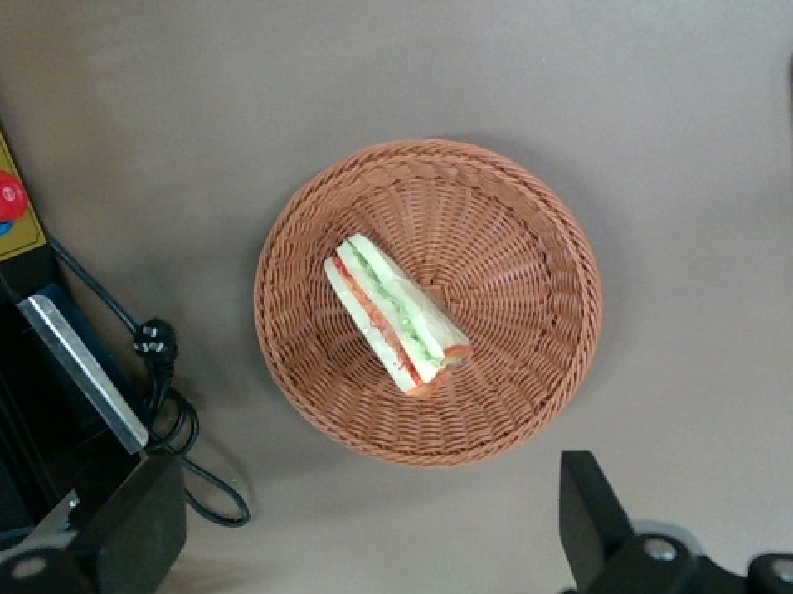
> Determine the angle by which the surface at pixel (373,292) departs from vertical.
~44°.
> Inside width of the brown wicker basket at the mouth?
~27 cm.
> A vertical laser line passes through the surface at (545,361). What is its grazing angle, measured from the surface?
~41°.
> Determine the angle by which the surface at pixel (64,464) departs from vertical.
~2°.
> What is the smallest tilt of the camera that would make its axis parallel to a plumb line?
~20°.
